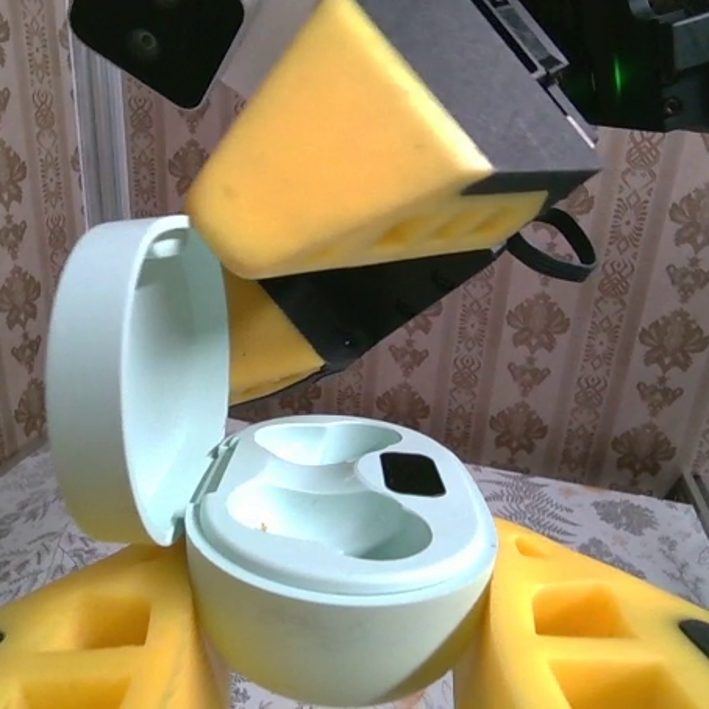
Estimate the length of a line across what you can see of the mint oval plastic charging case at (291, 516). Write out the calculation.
Physical size ≈ 5.8 cm
Edges: (54, 307), (455, 660)
Size in the image = √((455 − 54)² + (660 − 307)²) = 534 px
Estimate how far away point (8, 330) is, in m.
0.67
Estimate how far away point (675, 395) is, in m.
0.67
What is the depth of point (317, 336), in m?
0.17
